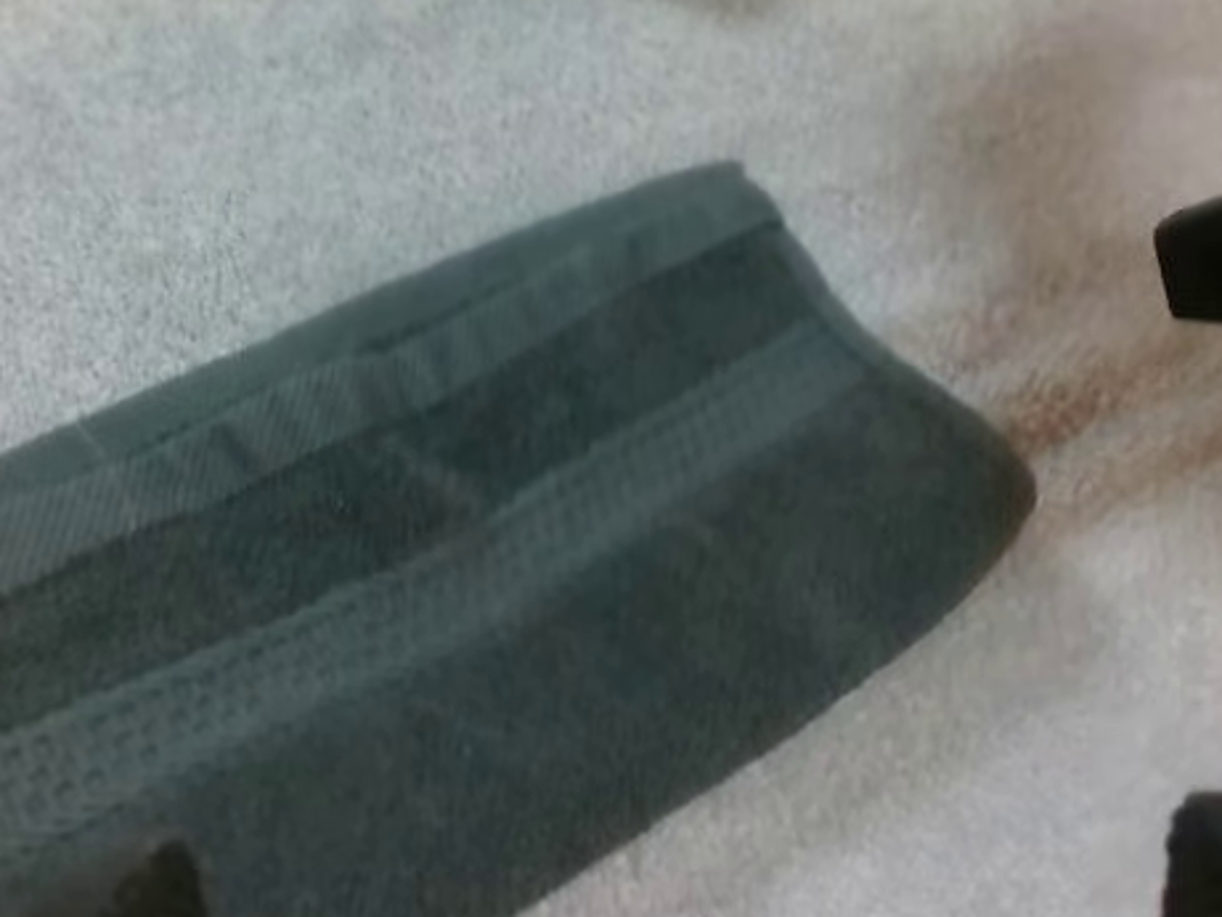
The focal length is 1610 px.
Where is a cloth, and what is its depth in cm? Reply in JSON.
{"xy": [520, 541], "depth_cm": 37.2}
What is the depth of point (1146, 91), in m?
0.55
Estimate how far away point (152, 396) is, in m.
0.37
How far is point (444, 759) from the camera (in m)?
0.35
